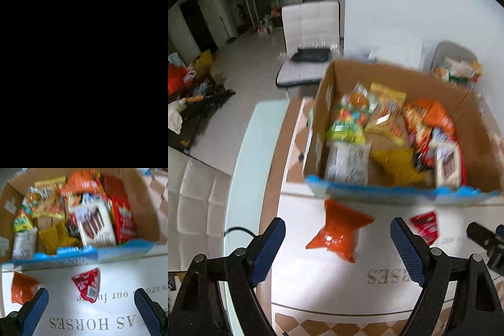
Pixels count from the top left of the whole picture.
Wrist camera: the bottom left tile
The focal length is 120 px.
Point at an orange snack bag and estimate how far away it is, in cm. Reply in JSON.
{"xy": [21, 290], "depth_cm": 24.1}
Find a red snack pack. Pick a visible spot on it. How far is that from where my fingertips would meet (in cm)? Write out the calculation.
Where the fingertips would meet: pixel (91, 290), depth ≈ 12.9 cm
Red snack pack: pixel (88, 286), depth ≈ 23.5 cm
Forward = object depth - fingertip depth = 23.5 - 12.9 = 10.6 cm
Right of the fingertips ≈ -0.5 cm
Down from the fingertips ≈ 2.1 cm
Distance = sqrt(forward^2 + right^2 + down^2) = sqrt(10.6^2 + (-0.5)^2 + 2.1^2) = 10.8 cm
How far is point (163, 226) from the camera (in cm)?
25.0
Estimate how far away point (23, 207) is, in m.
0.30
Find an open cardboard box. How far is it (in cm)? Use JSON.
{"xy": [0, 226], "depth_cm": 24.3}
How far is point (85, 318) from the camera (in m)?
0.24
